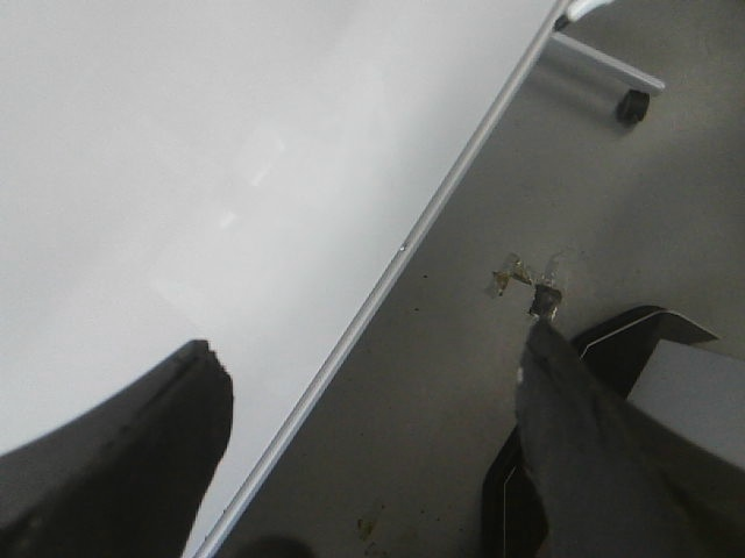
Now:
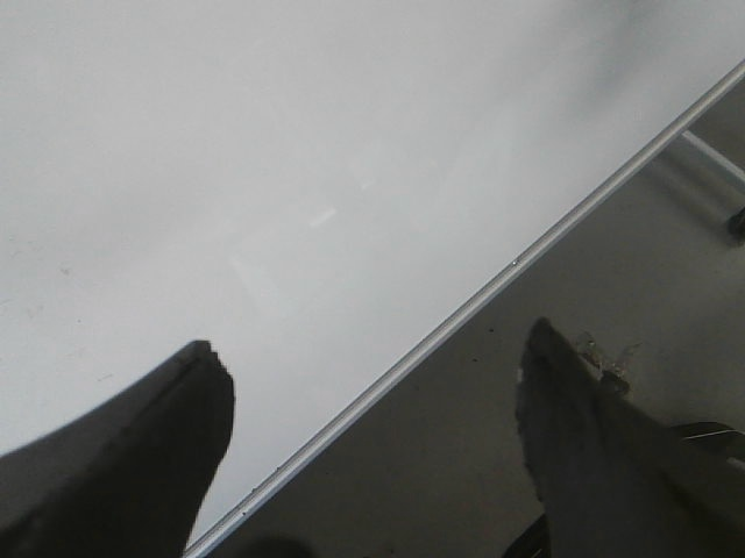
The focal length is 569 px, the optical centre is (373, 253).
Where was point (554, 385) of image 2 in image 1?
on the gripper
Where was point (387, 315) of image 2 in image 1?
[283, 345]
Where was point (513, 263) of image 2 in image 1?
[399, 249]
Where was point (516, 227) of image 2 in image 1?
[390, 217]
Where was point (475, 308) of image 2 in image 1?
[374, 304]
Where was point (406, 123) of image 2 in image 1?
[234, 162]
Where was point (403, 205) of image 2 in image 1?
[261, 240]
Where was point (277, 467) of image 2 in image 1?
[219, 522]
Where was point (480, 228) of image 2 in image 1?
[352, 231]
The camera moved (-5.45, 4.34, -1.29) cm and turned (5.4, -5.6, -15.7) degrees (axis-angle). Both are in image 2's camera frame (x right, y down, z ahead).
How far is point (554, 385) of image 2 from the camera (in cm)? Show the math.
Same point in image 1: it moves with the camera, so can't triangulate
Depth ≈ 9.8 cm
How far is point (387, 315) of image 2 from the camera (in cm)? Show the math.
Same point in image 1: (283, 345)
Lens distortion: small
With the camera's turn undone = (283, 345) rotated by (-5.4, 5.6, 15.7) degrees = (309, 378)
Shift in x = 309 - 387 = -78 px
Pixels from centre = 309 - 373 = -64 px
Depth = (focal length · move right - pixels from centre · move ahead) / shift = (569 · (-5.45) - (-64) · (-1.29)) / (-78) = (-3101.05 - 82.56) / (-78) = -3183.61 / (-78) = 40.8 cm
